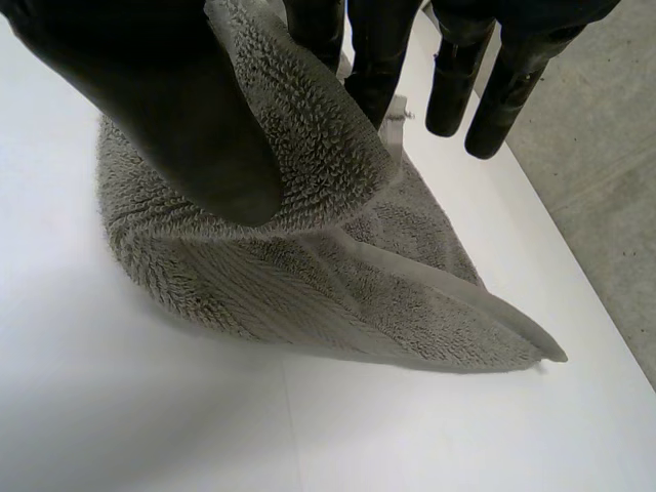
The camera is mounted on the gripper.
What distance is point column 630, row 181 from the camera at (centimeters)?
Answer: Approximately 55.6 cm.
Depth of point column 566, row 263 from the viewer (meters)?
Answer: Approximately 0.562 m.
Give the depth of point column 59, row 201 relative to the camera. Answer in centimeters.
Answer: Approximately 17.8 cm.
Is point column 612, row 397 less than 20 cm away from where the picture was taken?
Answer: No.
